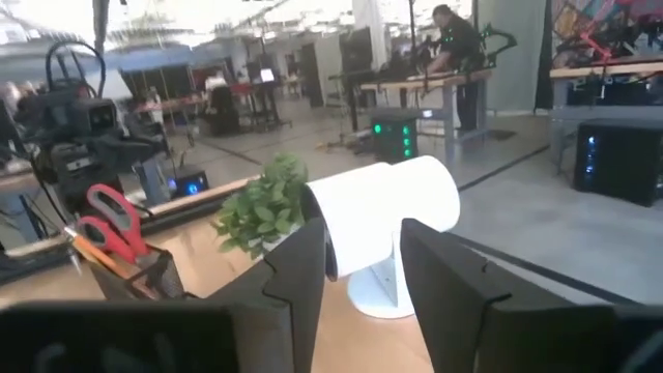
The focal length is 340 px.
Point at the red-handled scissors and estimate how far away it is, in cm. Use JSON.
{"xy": [125, 244], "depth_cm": 40.9}
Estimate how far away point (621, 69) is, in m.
2.541
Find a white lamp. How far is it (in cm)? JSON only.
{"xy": [365, 198], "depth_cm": 33.0}
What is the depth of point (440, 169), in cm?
36.8
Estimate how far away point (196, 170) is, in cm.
293.1
